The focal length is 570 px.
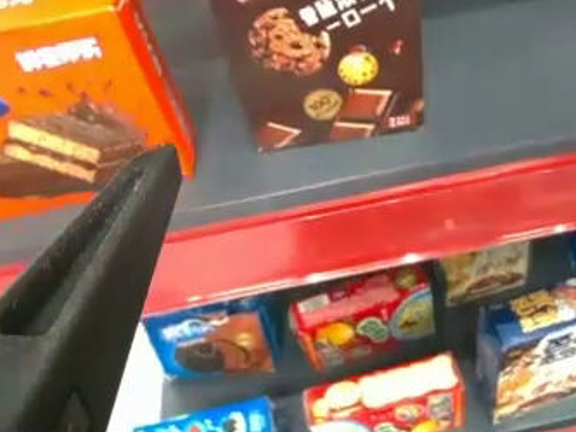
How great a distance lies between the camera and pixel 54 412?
7.9cm

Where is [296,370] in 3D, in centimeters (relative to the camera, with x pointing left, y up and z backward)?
(-1.1, -16.3, -61.1)

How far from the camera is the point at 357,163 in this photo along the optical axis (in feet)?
0.854

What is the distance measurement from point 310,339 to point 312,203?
13.16 inches

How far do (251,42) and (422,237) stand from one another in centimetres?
11.5

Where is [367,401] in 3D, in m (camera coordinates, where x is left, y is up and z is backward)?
(-0.070, -0.160, -0.491)

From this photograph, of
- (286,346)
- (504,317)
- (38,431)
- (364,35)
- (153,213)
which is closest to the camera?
(38,431)

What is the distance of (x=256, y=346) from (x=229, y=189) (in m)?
0.363

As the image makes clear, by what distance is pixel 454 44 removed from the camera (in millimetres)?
313

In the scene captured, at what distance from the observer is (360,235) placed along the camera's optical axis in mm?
259

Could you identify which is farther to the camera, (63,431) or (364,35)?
(364,35)

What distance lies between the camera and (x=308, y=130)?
26.4 centimetres

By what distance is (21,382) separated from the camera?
7.6cm

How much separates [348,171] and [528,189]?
83 millimetres

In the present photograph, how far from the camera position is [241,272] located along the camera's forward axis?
266mm

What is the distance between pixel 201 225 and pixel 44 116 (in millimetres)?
77

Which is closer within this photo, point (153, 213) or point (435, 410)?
point (153, 213)

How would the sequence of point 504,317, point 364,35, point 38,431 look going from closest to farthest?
point 38,431 < point 364,35 < point 504,317

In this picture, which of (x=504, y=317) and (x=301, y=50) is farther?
(x=504, y=317)

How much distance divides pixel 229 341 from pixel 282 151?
0.359m

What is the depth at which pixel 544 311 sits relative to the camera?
17.37 inches

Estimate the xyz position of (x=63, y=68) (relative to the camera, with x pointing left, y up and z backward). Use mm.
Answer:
(85, 57, -228)

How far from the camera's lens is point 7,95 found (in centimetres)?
23.6
